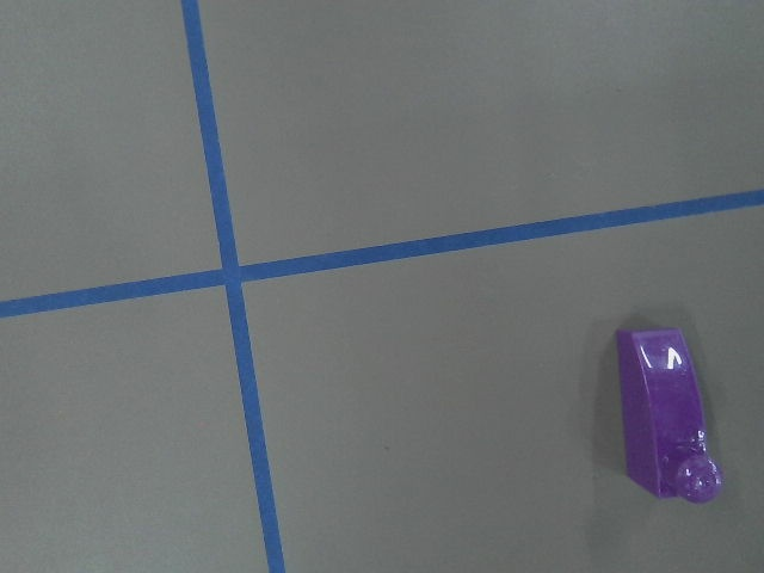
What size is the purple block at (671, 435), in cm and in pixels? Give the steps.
Actual size ≈ 9.3 cm
Opposite edges: (663, 330), (676, 495)
Size in the image = √((676 − 663)² + (495 − 330)²) = 166 px
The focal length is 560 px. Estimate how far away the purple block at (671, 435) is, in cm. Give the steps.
Distance from the camera = focal length × actual size ÷ size in the image = 560 × 9.3 ÷ 166 = 31.4 cm
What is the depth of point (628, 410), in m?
0.341
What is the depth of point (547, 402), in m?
0.348
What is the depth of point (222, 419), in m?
0.339
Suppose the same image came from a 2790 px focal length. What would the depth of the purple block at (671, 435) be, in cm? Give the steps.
Distance from the camera = focal length × actual size ÷ size in the image = 2790 × 9.3 ÷ 166 = 156.3 cm
